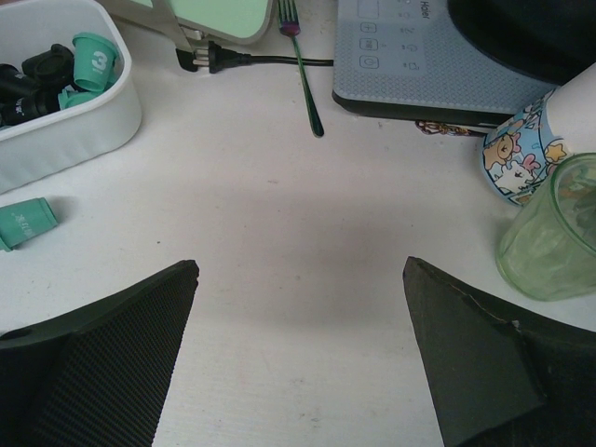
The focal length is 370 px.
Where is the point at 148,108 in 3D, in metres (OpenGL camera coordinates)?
(-0.150, 0.116, -0.359)

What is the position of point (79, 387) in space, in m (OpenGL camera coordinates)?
(-0.045, -0.033, -0.074)

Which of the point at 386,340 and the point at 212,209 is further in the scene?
the point at 212,209

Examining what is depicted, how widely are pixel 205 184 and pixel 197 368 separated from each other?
5.94 inches

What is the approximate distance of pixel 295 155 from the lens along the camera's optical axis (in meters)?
0.338

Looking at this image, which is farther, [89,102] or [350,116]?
[350,116]

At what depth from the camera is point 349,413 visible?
0.238 meters

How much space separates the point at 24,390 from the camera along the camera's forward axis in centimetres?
6.0

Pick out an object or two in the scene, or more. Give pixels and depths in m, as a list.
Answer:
- green cup (554,233): 0.214 m
- loose teal capsule (23,222): 0.269 m
- basket (65,140): 0.288 m
- fork (312,107): 0.365 m

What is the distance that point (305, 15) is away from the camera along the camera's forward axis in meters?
0.439

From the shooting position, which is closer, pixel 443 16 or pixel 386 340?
pixel 386 340

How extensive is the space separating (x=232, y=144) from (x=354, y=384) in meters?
0.228

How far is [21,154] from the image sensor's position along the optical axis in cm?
27.8

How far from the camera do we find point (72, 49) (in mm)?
371

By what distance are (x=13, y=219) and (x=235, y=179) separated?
0.168 metres

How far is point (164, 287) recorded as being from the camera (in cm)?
11.9

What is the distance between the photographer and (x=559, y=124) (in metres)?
0.248

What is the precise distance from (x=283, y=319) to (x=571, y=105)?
0.245m
